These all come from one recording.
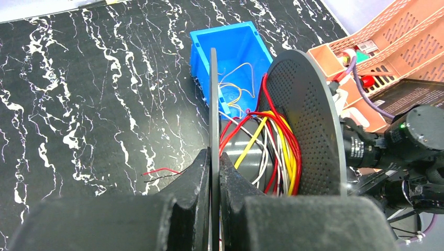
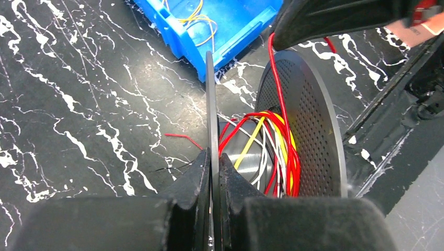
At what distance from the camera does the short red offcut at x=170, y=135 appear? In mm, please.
344 mm
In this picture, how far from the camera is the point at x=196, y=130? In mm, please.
347 mm
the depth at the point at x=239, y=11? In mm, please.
365 mm
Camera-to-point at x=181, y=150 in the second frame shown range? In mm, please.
343 mm
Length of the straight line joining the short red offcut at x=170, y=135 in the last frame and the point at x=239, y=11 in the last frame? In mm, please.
227 mm
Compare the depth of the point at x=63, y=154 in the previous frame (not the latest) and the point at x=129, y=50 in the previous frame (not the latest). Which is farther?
the point at x=129, y=50 in the previous frame (not the latest)
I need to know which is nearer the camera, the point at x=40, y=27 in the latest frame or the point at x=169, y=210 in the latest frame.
the point at x=169, y=210 in the latest frame
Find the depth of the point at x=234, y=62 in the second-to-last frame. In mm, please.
603 mm
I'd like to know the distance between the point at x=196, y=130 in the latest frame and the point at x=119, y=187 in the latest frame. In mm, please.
141 mm
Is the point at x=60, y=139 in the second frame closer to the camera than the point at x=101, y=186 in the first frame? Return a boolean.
true
